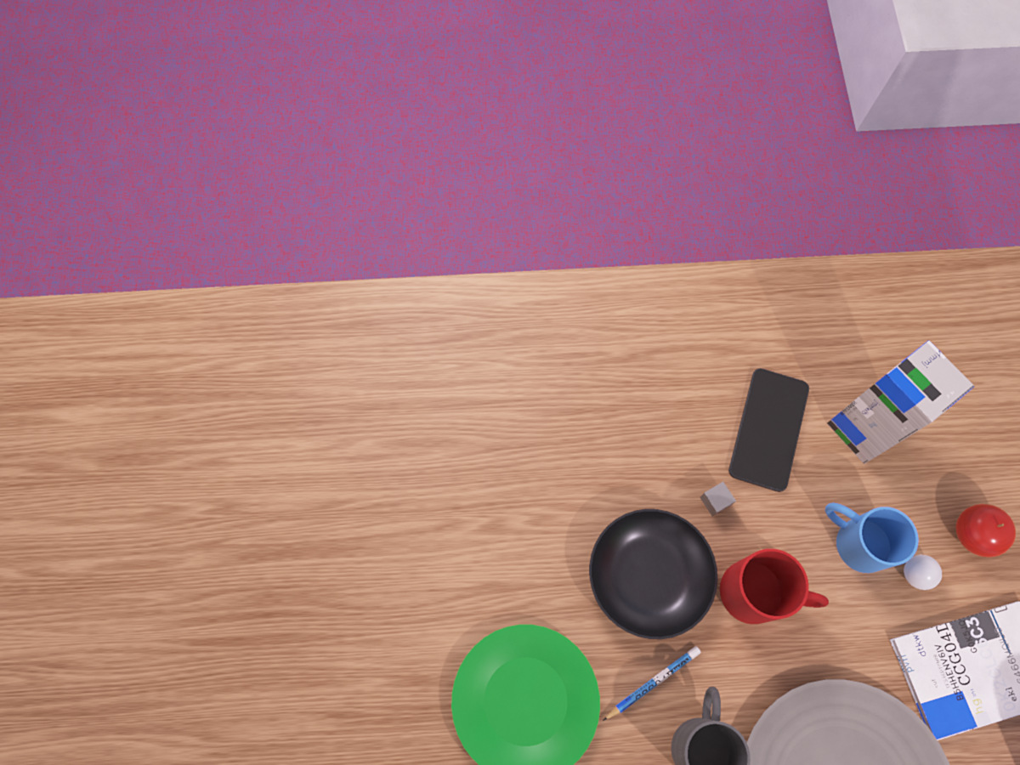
how wide would u say the mug seen at (767, 587) is

A gripper closing on the mug seen at (767, 587) needs an opening of about 4.2 inches.

Compute the depth of the mug seen at (767, 587) in camera coordinates.

Seen from the camera, the mug seen at (767, 587) lies at a depth of 42.4 inches.

